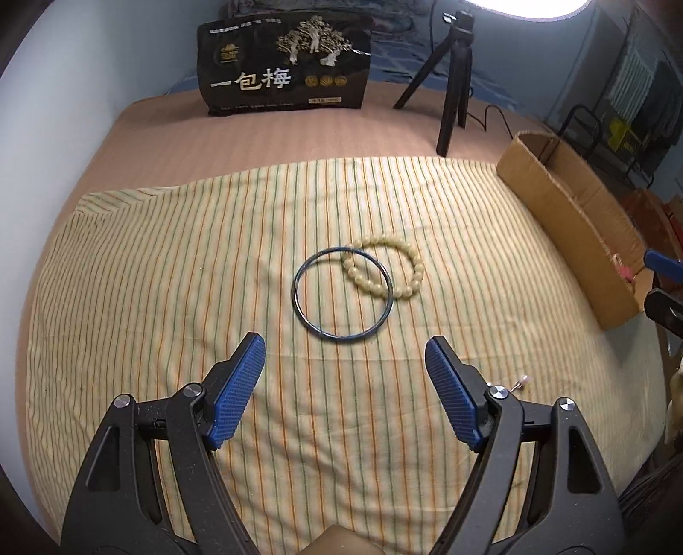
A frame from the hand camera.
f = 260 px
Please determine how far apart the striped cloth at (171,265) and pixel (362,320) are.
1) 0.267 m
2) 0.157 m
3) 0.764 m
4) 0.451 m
2) 0.157 m
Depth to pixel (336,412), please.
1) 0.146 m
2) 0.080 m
1) 0.146 m
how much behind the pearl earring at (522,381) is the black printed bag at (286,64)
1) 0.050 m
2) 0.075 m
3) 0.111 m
3) 0.111 m
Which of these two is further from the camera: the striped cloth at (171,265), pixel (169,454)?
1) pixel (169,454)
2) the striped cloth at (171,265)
2) the striped cloth at (171,265)
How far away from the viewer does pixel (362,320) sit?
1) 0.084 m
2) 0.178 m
2) 0.178 m
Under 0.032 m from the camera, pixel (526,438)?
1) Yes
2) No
2) No
